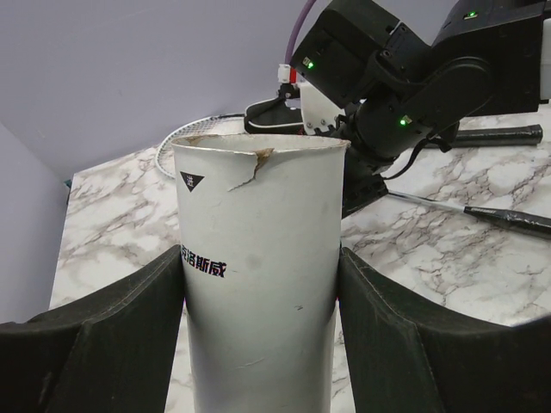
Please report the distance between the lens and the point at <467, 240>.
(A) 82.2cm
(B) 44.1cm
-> (B)
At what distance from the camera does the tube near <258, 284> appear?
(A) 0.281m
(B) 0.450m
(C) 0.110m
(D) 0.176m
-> (C)
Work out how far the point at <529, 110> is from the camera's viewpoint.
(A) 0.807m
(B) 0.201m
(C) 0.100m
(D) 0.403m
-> (B)
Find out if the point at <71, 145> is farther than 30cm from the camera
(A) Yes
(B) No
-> (A)
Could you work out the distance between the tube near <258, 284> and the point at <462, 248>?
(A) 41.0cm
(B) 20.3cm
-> (A)
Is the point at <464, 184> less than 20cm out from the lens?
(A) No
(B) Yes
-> (A)
